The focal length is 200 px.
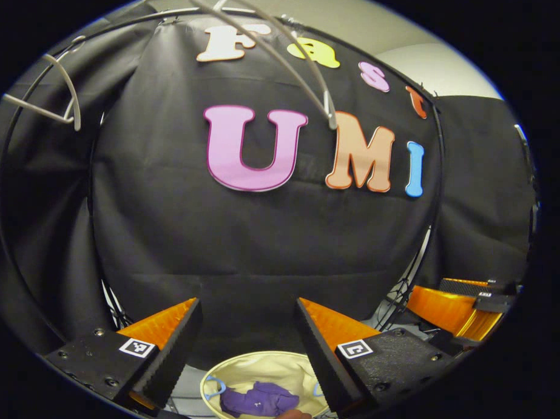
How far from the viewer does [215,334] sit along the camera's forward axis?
0.51m

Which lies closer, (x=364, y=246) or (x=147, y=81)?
(x=147, y=81)

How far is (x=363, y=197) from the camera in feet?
2.05

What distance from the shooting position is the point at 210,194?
0.49 metres

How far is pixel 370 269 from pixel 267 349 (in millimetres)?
553

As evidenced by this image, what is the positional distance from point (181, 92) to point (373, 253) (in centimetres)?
89.6

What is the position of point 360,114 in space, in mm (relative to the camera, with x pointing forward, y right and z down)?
(557, 291, -371)

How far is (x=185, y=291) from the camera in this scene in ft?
1.50

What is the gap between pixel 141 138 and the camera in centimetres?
38.4

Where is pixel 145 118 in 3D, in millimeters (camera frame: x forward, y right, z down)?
(381, -356, -294)

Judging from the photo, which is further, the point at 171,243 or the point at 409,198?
the point at 409,198

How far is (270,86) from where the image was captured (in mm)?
478

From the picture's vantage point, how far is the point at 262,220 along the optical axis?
1.766 ft

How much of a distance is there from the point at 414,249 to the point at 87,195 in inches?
49.33

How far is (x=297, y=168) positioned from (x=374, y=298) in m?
0.73

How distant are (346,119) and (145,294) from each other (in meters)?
0.85

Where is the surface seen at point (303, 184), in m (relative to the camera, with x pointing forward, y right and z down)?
(0.561, 0.069, -0.083)

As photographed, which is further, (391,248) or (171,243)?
(391,248)

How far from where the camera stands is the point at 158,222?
42.9cm

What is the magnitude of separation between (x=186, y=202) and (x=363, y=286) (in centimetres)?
73.5

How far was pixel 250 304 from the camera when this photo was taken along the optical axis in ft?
1.77
